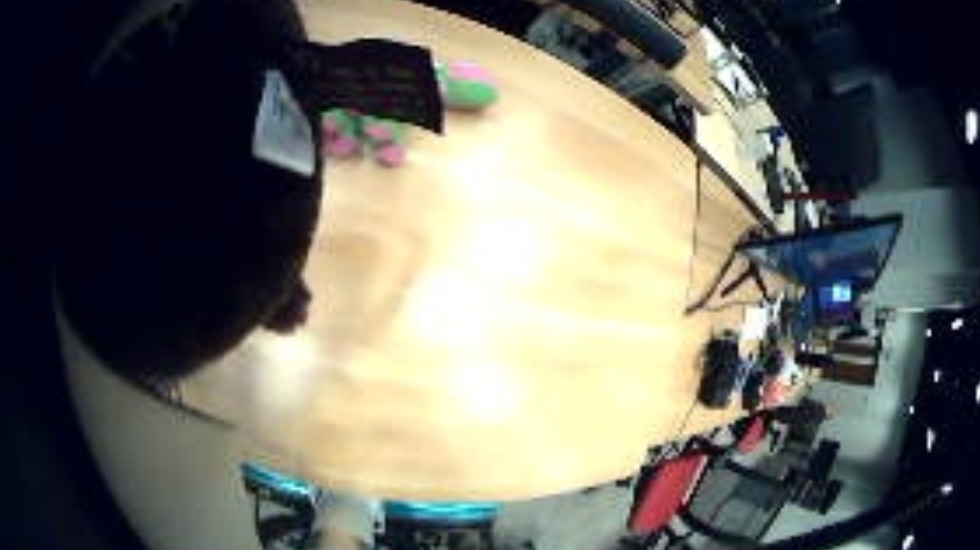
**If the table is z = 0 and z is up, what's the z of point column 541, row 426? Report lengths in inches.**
0.0

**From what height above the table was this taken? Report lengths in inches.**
13.3

